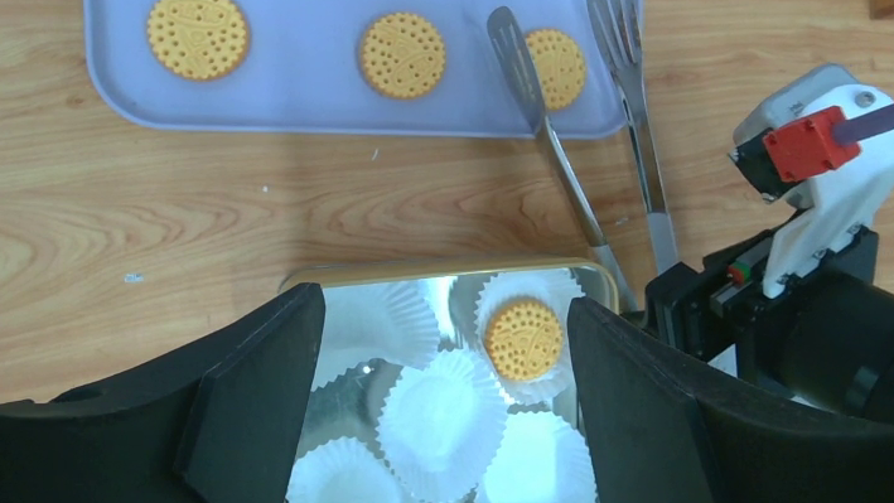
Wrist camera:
To line up with the gripper, the lavender tray near column 280, row 90 must be moved to the right in this image.
The vertical direction in the picture that takes the lavender tray near column 280, row 90 to the metal tin near column 431, row 270 is down.
Left/right direction to push the metal tin near column 431, row 270 to the lavender tray near column 280, row 90: left.
